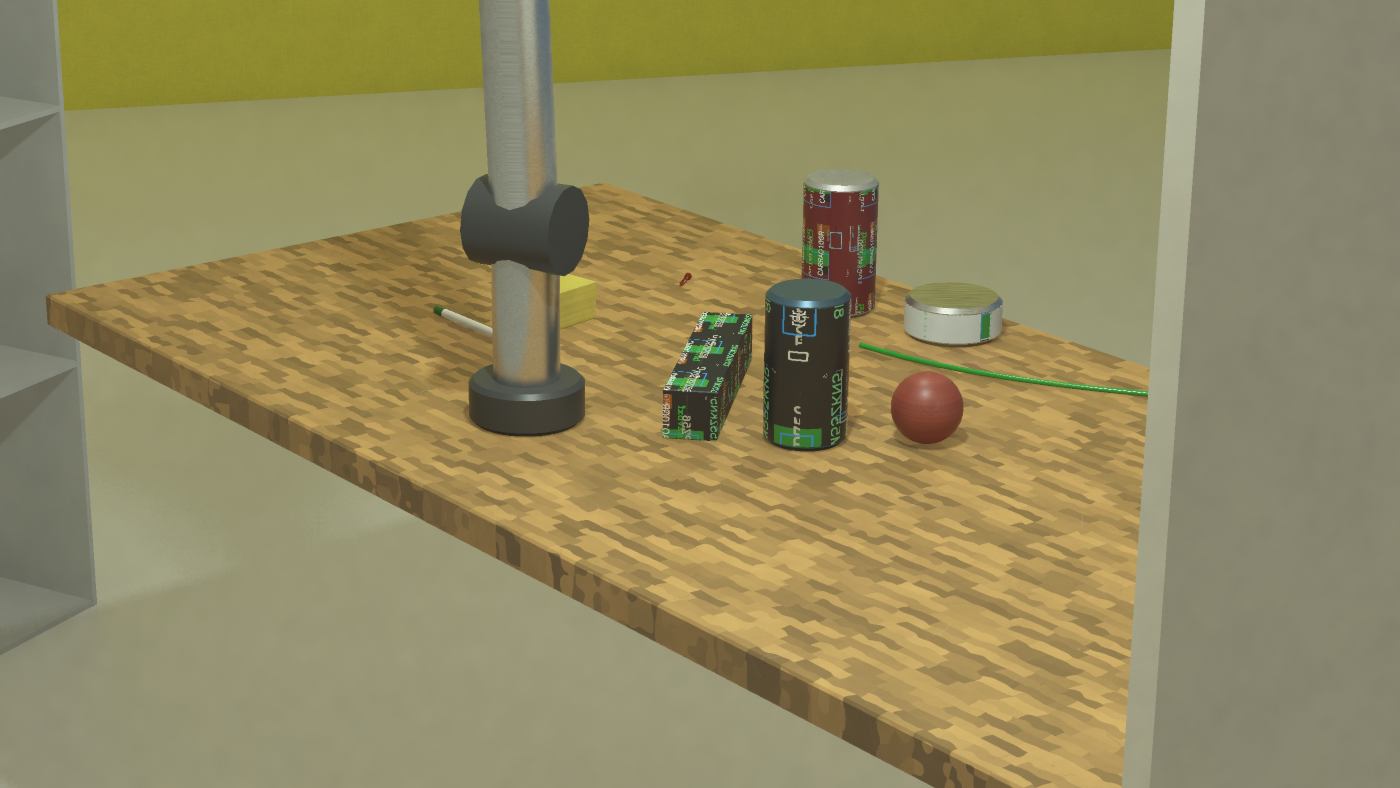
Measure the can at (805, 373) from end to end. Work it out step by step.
Actual size ≈ 13.2 cm
Edge pixels: (804, 450), (808, 279)
Apparent size = √((808 − 804)² + (450 − 279)²) = 171 px
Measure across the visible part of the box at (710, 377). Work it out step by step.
Actual size ≈ 5.6 cm
Edge pixels: (677, 363), (738, 389)
Apparent size = √((738 − 677)² + (389 − 363)²) = 66 px
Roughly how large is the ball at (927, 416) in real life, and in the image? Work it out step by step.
Actual size ≈ 5.6 cm
Edge pixels: (927, 371), (927, 443)
Apparent size = 443 − 371 = 72 px
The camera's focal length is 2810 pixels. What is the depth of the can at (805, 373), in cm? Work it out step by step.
Depth = focal length × actual size / apparent size = 2810 × 13.2 / 171 = 216.9 cm
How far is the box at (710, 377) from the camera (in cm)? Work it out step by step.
Depth = focal length × actual size / apparent size = 2810 × 5.6 / 66 = 238.4 cm
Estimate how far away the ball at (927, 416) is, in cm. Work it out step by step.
Depth = focal length × actual size / apparent size = 2810 × 5.6 / 72 = 218.6 cm
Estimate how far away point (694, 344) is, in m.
2.292
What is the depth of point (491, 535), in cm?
204.2
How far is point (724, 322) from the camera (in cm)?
234.8
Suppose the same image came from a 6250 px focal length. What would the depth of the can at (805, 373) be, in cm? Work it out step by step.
Depth = focal length × actual size / apparent size = 6250 × 13.2 / 171 = 482.5 cm
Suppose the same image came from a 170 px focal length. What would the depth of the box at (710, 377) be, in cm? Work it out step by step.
Depth = focal length × actual size / apparent size = 170 × 5.6 / 66 = 14.4 cm
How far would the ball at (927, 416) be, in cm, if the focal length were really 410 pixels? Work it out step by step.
Depth = focal length × actual size / apparent size = 410 × 5.6 / 72 = 31.9 cm
